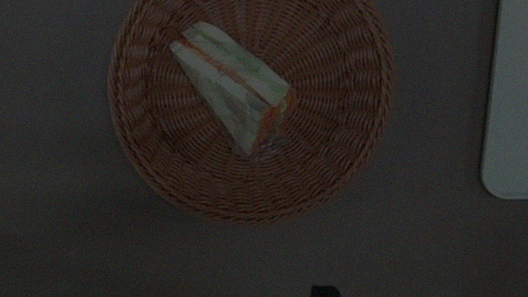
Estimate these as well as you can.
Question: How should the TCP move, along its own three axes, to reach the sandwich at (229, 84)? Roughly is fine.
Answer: 0.04 m right / 0.04 m up / 0.33 m forward

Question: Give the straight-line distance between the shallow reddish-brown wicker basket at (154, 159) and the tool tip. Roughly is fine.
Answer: 0.40 m

